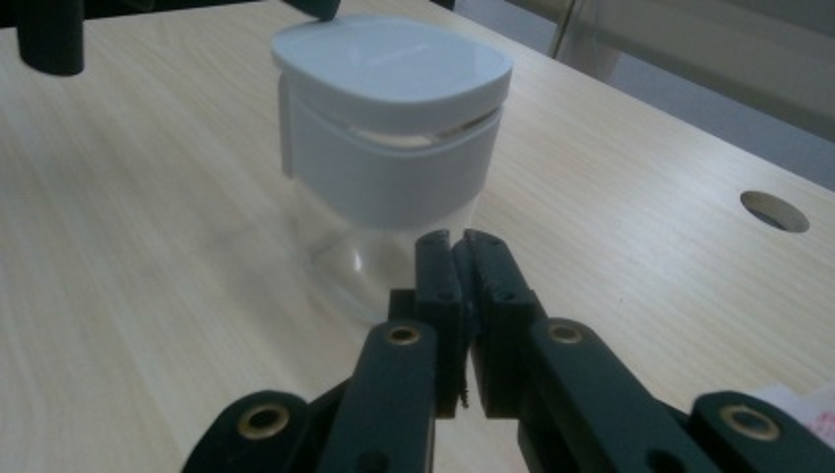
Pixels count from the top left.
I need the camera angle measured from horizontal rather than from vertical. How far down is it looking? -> approx. 44 degrees
